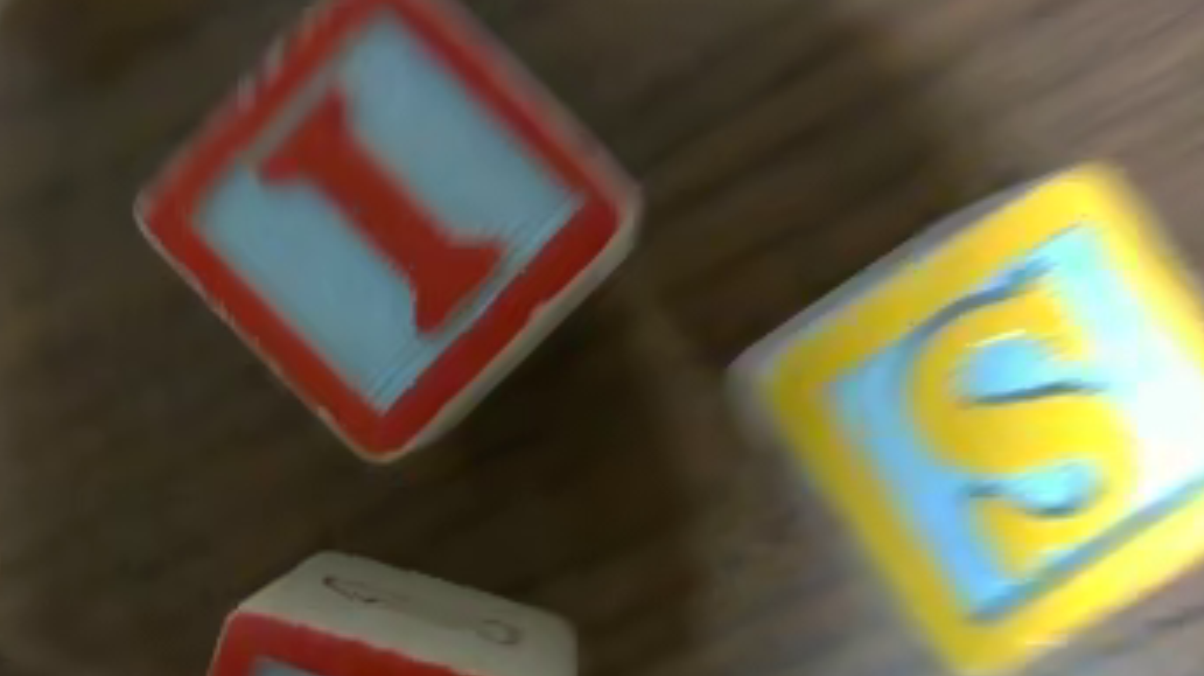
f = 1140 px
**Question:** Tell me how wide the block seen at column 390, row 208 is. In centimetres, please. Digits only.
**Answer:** 3.0

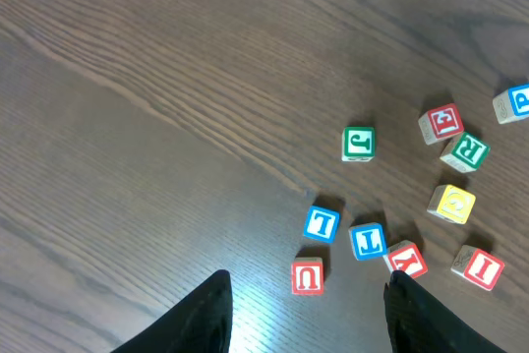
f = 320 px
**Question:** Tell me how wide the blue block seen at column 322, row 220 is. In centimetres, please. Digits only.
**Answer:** 3.1

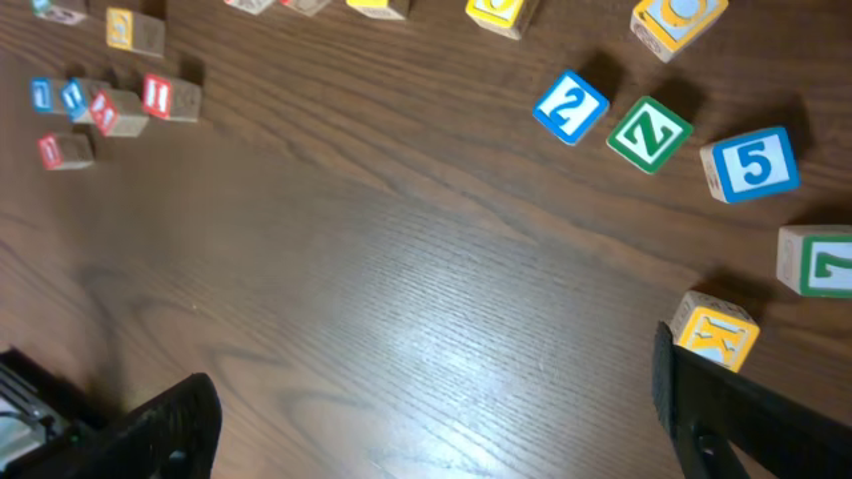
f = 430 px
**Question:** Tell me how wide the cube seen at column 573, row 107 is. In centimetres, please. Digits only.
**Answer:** 3.0

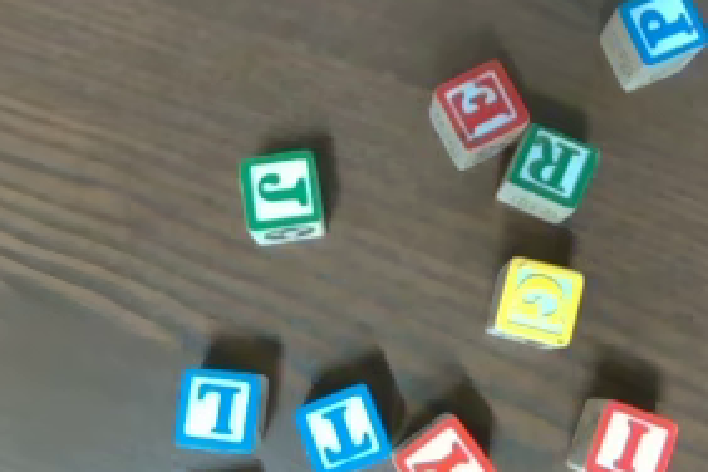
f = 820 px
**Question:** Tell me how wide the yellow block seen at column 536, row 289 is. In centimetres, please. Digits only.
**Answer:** 3.2

